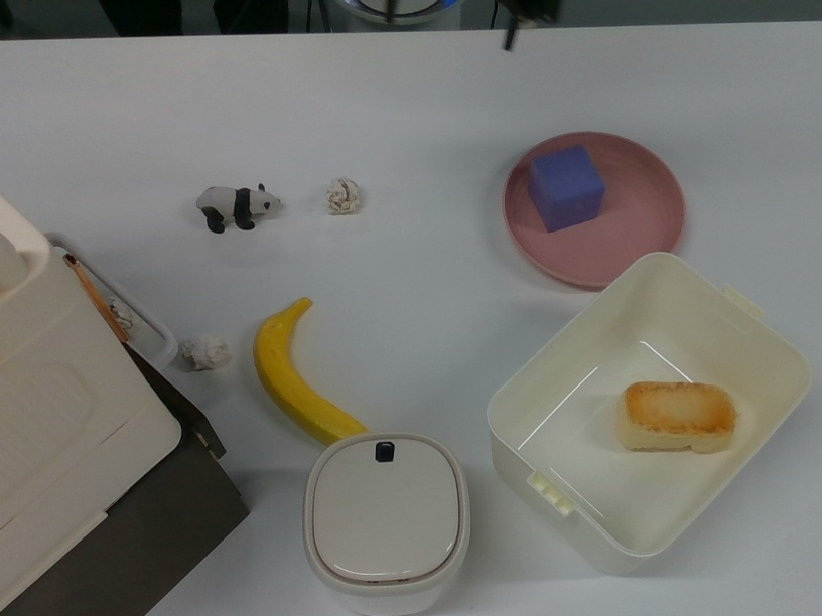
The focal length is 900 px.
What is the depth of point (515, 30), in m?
0.664
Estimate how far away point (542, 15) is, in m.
0.642
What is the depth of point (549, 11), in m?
0.636
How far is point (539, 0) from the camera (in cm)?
64.4
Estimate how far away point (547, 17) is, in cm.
64.2
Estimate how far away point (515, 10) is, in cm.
64.2
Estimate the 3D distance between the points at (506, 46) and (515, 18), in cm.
3.6
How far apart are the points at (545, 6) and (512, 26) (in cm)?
3.6
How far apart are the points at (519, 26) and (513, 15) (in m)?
0.018
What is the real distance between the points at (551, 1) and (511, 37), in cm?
5.4
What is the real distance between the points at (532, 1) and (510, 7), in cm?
1.8
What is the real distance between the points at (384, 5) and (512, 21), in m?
0.096
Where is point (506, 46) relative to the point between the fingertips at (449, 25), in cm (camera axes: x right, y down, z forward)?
4.3, 1.8, -0.5
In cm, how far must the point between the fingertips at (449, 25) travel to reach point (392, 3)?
4.8
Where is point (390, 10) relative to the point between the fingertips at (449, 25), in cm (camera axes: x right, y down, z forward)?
-4.4, -0.4, -2.1
